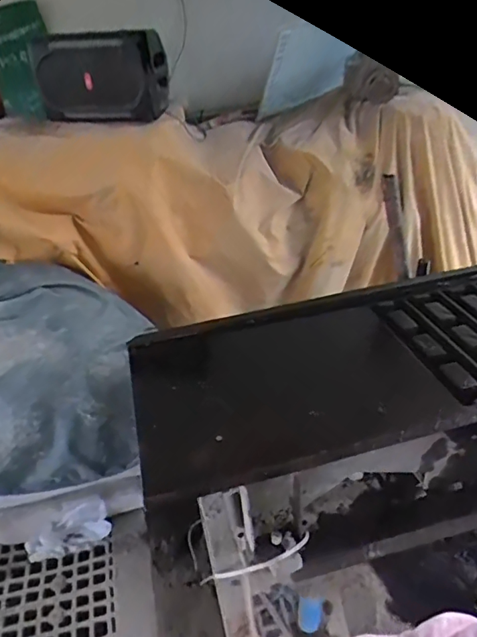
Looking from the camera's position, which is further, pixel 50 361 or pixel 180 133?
pixel 180 133

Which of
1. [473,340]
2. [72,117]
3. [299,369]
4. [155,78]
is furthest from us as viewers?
[72,117]

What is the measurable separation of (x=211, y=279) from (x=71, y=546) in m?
0.95

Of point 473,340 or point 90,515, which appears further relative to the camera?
point 90,515

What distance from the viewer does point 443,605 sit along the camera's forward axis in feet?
4.90

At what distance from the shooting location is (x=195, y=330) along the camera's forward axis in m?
1.28

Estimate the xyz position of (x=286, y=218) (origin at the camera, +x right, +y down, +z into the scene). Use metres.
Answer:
(0.162, -0.339, 1.666)

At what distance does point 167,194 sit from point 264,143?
16.40 inches

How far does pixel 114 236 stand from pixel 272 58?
0.78 metres

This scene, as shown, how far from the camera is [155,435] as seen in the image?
3.125ft

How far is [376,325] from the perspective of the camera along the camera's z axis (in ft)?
3.99

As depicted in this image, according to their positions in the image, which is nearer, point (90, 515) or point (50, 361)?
point (50, 361)

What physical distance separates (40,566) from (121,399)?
654 mm

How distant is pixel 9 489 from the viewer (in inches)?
49.53

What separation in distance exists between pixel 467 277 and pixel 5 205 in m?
1.33

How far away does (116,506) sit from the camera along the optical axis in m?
1.57

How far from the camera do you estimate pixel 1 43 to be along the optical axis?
5.576 feet

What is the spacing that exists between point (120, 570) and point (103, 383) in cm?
60.0

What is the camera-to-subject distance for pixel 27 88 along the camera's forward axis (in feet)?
5.84

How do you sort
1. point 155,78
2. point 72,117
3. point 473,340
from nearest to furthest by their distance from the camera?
1. point 473,340
2. point 155,78
3. point 72,117

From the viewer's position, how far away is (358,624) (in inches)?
57.20

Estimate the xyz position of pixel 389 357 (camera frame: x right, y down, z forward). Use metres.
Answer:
(0.357, 0.091, 1.163)

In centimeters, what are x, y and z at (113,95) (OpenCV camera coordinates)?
(-36.6, -65.2, 144.0)
